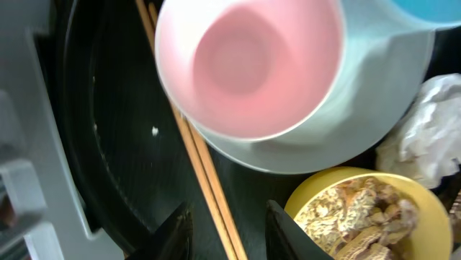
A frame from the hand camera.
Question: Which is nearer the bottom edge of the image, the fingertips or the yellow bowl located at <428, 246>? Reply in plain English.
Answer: The yellow bowl located at <428, 246> is nearer the bottom of the image than the fingertips.

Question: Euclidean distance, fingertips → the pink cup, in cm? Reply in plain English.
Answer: 12.1 centimeters from the fingertips.

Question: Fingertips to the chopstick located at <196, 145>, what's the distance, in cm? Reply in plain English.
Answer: Close to 10.1 centimeters.

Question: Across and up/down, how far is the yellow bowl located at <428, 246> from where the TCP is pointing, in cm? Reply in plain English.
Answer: Needs 14.8 centimeters right and 8.2 centimeters down to point at the yellow bowl.

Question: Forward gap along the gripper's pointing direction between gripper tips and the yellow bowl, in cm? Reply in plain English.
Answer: About 4.7 centimeters, forward only.

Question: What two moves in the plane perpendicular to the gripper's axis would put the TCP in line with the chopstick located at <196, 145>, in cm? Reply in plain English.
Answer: The alignment correction needed for the chopstick located at <196, 145> in the gripper's frame is 2.7 centimeters left and 2.2 centimeters down.

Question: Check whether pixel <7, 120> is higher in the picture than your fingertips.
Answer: Yes.

